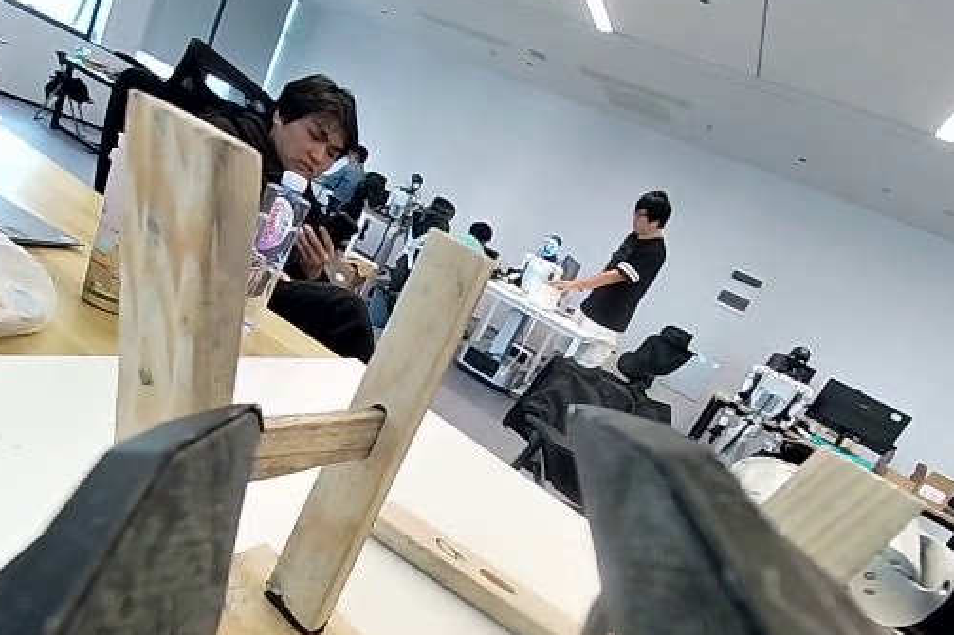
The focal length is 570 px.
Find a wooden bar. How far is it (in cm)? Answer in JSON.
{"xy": [194, 179], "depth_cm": 14.0}
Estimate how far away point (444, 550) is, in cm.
43.2
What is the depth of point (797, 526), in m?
0.174
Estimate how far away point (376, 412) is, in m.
0.250
